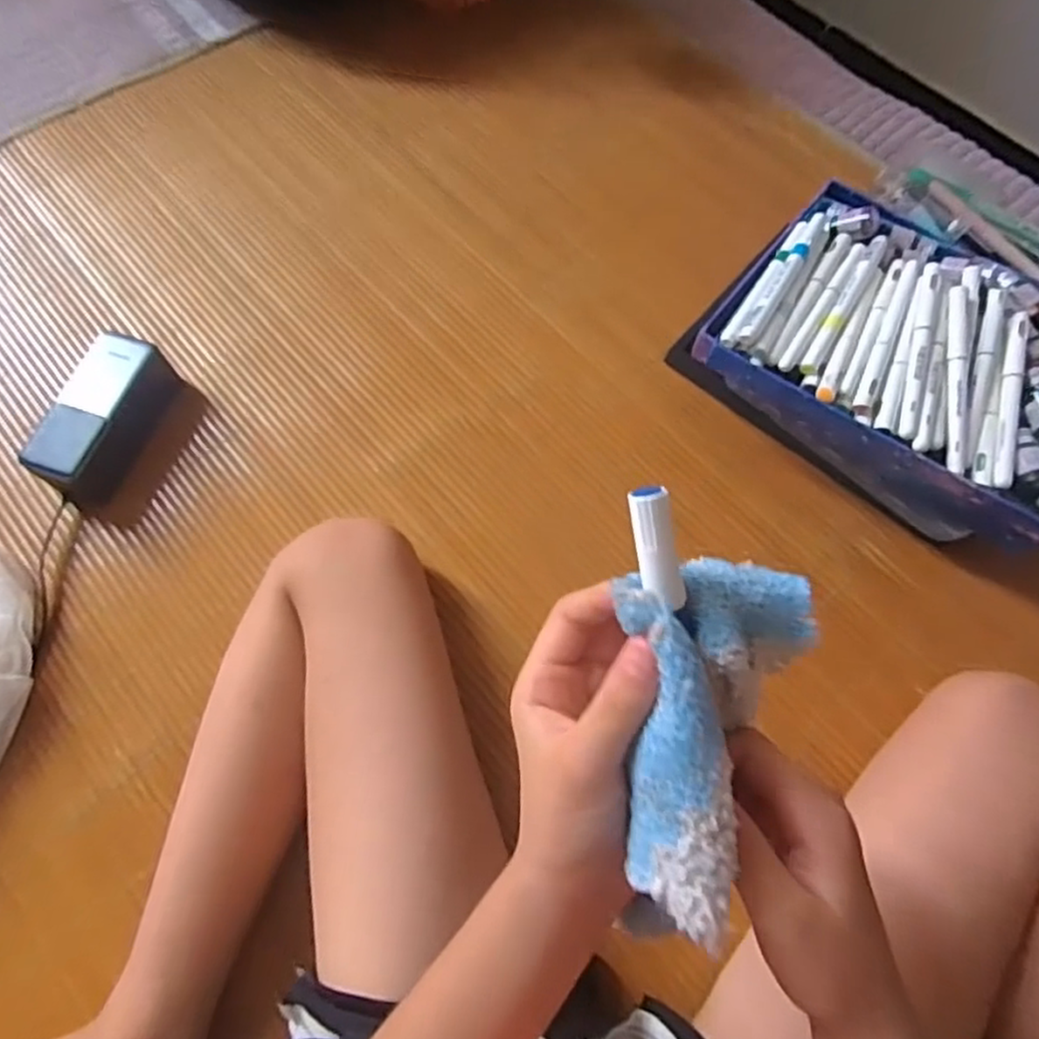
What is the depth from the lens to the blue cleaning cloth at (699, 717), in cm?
21.0
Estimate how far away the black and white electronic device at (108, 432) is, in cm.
55.4
